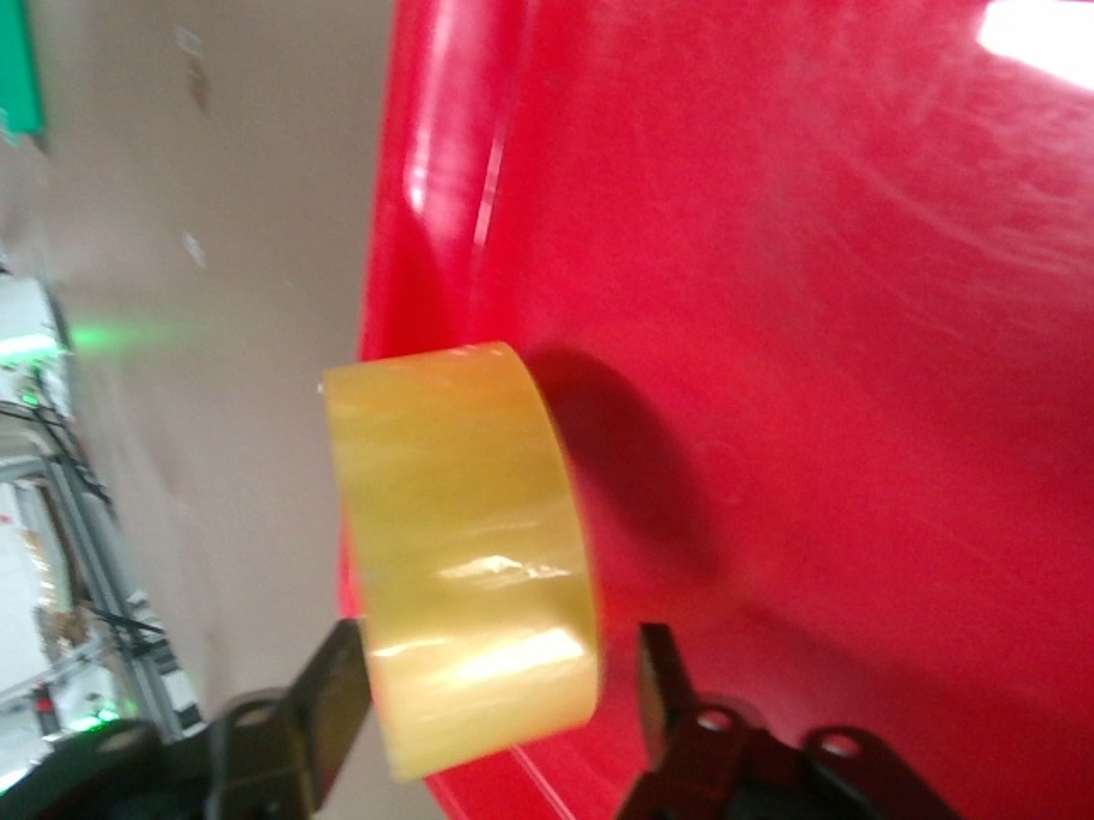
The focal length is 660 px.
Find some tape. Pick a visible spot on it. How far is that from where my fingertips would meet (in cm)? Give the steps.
Where the fingertips would meet: at (507, 653), depth ≈ 16.4 cm
Tape: at (464, 547), depth ≈ 13.2 cm
Forward = object depth − fingertip depth = 13.2 − 16.4 = -3.2 cm
Right of the fingertips ≈ -0.7 cm
Down from the fingertips ≈ -3.3 cm
Straight-line distance = √(forward² + right² + down²) = √((-3.2)² + (-0.7)² + (-3.3)²) = 4.6 cm
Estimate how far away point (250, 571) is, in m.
0.516
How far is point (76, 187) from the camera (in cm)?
70.3
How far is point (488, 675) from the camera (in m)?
0.131
